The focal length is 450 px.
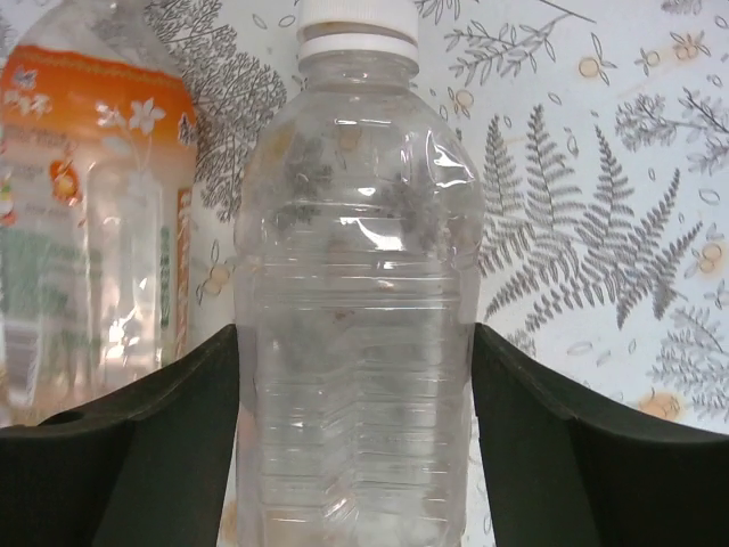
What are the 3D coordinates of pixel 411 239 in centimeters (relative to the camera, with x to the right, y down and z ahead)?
(1.4, -1.1, 13.0)

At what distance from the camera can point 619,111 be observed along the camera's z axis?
7.87 inches

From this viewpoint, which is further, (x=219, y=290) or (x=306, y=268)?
(x=219, y=290)

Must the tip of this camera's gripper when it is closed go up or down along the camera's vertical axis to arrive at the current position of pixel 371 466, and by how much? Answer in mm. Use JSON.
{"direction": "down", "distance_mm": 38}

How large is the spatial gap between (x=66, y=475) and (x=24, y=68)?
0.153m

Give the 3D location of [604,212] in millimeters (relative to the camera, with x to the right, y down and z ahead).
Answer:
(113, -31, 210)

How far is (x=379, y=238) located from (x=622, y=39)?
0.157 m

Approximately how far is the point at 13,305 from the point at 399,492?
16.2cm

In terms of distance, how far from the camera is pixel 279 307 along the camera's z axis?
0.130 metres

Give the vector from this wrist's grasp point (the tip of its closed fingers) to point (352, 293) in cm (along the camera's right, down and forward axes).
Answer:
(-0.2, -1.5, -2.0)

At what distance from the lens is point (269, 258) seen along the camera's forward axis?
5.08 inches

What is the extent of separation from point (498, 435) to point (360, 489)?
4.8cm

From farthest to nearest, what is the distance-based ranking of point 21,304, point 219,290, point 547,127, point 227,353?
point 219,290
point 547,127
point 21,304
point 227,353

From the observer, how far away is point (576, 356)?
0.225 m

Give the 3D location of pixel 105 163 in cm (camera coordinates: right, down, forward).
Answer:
(-9.2, -4.1, 15.7)

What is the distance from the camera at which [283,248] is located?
0.421ft

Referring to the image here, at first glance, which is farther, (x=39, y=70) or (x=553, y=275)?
(x=553, y=275)

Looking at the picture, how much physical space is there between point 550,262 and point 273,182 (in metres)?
0.146

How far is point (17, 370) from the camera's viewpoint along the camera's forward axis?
0.581 feet

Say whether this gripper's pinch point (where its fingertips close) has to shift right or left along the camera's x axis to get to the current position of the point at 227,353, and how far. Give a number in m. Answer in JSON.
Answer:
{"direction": "left", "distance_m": 0.035}

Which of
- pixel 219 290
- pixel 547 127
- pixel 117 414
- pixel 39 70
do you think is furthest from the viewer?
pixel 219 290

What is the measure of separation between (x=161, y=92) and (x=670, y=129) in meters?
0.217

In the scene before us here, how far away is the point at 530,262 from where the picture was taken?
8.48 inches

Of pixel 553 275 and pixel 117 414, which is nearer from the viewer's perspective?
pixel 117 414

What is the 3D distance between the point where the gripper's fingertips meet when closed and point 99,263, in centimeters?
10.4

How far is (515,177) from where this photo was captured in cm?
20.7

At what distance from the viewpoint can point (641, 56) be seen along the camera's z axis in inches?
7.68
